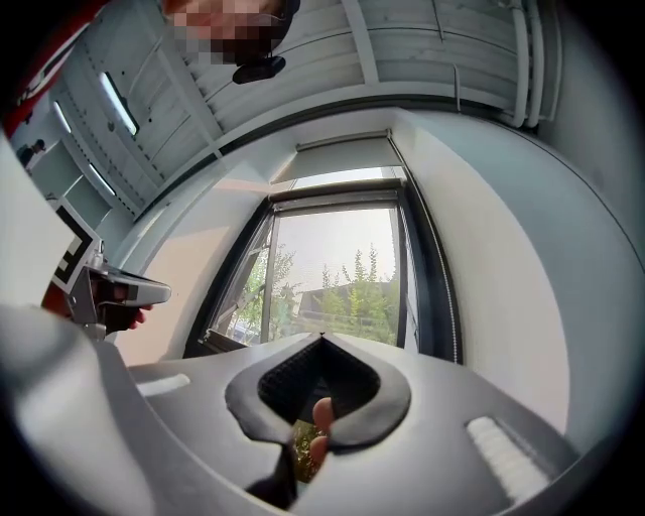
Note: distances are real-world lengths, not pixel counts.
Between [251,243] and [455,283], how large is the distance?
74.6cm

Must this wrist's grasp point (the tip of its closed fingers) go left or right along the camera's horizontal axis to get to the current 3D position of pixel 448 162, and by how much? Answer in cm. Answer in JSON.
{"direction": "right", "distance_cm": 28.8}

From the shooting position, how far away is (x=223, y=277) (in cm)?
54.6

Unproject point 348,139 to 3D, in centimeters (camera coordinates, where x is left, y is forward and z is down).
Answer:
(-19.9, 98.0, -89.9)

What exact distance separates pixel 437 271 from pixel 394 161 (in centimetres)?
61.7

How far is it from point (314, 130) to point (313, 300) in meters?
1.239

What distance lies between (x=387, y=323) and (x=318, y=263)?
0.419 meters

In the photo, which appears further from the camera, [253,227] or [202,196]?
[253,227]

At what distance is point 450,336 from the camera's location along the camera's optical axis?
22.6cm

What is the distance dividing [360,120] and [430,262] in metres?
1.140

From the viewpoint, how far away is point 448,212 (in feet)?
0.957

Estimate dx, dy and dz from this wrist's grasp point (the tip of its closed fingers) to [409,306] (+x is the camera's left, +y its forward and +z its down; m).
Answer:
(-0.330, 0.398, 0.127)

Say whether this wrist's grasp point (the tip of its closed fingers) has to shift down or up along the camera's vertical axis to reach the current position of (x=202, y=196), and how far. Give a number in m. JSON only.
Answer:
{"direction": "up", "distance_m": 0.285}

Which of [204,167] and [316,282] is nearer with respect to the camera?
[316,282]

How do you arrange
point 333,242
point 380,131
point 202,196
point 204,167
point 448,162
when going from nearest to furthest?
point 448,162
point 202,196
point 333,242
point 380,131
point 204,167

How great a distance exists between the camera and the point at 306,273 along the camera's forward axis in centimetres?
75.9

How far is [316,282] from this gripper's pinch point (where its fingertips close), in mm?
632

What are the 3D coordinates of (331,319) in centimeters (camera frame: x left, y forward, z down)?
(-4.3, 67.9, 28.7)

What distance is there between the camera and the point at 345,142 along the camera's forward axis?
3.259 ft

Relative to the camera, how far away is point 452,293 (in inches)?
10.54

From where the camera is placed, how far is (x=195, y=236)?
43.6 centimetres

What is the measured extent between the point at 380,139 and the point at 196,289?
1.380m

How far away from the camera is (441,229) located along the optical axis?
0.340 meters

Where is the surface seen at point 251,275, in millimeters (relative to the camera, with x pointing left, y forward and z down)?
(346, 709, 86)

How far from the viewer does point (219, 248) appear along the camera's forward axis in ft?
1.775

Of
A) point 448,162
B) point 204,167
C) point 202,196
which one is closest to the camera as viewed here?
point 448,162

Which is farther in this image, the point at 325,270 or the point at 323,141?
the point at 323,141
